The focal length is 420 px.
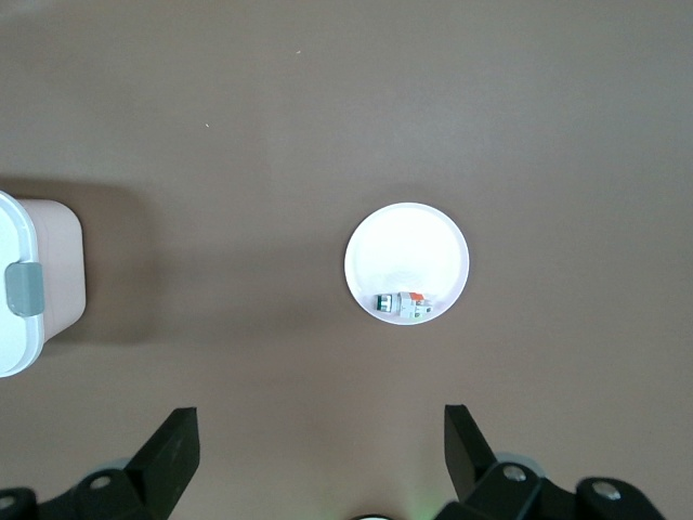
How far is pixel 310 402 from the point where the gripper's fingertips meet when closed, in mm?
551

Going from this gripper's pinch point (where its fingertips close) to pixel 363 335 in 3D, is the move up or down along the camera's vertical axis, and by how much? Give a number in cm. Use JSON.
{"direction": "down", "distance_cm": 5.6}

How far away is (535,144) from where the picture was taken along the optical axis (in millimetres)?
605

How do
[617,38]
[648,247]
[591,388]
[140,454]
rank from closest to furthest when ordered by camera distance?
[140,454] < [617,38] < [648,247] < [591,388]

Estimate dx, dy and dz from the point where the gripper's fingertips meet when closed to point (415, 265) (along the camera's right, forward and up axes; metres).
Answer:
(0.112, 0.474, 0.053)

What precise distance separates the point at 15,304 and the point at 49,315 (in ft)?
0.201

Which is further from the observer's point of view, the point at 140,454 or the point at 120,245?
the point at 120,245

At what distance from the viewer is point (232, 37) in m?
0.587

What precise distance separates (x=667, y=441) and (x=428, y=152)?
0.619 m

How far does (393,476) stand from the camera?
2.318 feet

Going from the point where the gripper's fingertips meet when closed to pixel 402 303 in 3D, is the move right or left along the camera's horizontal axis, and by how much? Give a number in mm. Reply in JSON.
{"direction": "right", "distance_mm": 90}

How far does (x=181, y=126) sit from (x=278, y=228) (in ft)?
0.670

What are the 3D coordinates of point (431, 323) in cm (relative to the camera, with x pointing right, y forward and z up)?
(12.9, 65.6, -9.6)

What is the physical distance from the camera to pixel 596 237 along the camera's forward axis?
0.627 meters

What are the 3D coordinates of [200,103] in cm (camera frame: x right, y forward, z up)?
(-21.4, 60.3, 22.9)

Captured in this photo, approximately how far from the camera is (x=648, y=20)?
0.572 m

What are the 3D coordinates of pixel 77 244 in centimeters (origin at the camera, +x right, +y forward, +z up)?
(-40.5, 62.0, 2.6)

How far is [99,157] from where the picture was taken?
620 millimetres

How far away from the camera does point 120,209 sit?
63.3 cm

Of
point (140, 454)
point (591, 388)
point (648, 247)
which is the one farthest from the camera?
point (591, 388)

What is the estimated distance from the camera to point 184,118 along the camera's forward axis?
0.608 meters

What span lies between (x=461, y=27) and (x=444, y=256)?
1.058ft

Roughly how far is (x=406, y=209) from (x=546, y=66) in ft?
0.915

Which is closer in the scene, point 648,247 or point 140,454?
point 140,454

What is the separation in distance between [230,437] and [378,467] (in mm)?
255

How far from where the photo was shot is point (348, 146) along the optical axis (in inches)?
24.06

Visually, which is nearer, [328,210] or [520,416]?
[328,210]
